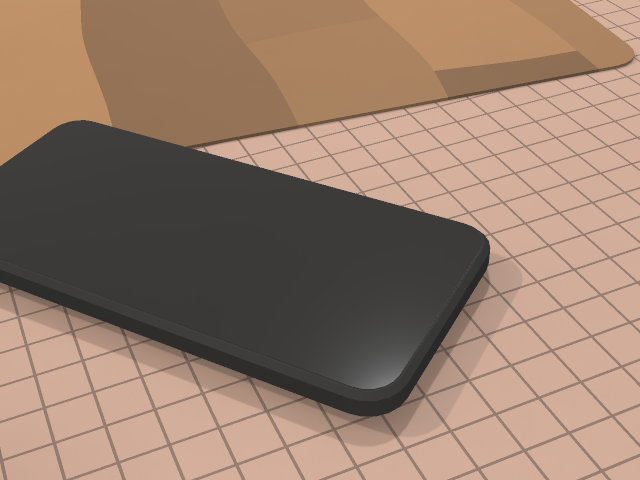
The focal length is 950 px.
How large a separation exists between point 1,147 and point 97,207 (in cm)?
6.4

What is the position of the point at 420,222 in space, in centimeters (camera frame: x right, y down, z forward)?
(2.7, -0.5, 25.8)

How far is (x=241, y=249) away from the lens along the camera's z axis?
25.1 centimetres

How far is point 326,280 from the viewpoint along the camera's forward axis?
23.9 cm

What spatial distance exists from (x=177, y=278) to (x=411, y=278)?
59mm

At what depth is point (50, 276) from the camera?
244 mm

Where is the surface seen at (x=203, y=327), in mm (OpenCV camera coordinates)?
(-28, 21, 227)

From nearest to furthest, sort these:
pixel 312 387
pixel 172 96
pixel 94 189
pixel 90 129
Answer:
pixel 312 387, pixel 94 189, pixel 90 129, pixel 172 96

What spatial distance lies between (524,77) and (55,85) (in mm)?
169

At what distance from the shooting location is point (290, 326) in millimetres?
226

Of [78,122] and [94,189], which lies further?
[78,122]

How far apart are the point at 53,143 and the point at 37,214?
0.038 m

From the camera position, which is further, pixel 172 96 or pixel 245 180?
pixel 172 96

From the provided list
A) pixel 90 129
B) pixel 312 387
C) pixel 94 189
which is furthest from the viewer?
pixel 90 129

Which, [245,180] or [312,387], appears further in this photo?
[245,180]

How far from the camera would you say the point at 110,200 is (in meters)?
0.271

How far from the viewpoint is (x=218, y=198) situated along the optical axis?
27.0 centimetres

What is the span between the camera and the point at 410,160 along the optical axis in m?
0.300

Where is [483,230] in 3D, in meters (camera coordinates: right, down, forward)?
(0.046, -0.003, 0.269)

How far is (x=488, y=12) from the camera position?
1.255 feet

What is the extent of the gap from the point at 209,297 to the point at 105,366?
1.18 inches

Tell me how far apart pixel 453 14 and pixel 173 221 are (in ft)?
0.574

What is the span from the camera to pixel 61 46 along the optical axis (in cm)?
37.0
